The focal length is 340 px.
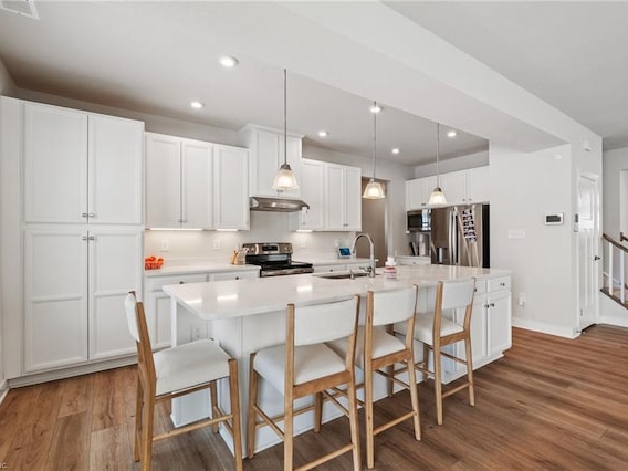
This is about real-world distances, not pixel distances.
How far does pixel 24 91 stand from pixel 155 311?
7.77ft

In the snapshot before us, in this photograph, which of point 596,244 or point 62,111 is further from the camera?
point 596,244

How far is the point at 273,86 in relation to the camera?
3.06 metres

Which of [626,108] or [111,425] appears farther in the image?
[626,108]

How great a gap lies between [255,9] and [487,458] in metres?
2.58

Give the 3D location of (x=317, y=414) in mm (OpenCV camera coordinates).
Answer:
(26, 1100, 2069)

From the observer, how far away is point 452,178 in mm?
5397

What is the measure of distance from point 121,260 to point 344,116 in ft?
9.04

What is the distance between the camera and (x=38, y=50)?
99.8 inches

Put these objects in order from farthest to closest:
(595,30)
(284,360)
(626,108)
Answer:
(626,108), (595,30), (284,360)

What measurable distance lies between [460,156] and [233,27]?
5073mm

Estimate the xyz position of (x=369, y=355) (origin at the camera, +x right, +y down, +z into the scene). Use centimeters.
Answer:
(30, 65, 181)

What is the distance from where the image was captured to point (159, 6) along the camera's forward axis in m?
1.52

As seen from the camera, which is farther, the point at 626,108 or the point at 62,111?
the point at 626,108

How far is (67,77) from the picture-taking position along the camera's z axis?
2.95 meters

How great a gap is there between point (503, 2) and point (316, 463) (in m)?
2.67

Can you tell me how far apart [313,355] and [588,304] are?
15.0 feet

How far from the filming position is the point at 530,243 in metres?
4.26

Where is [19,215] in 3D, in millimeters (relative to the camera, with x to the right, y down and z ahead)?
(-2361, -164, 2761)

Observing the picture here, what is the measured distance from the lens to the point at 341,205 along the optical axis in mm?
5072

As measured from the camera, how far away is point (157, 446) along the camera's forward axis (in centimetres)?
199

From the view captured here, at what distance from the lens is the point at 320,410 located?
208cm

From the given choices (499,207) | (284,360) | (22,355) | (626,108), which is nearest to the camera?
(284,360)
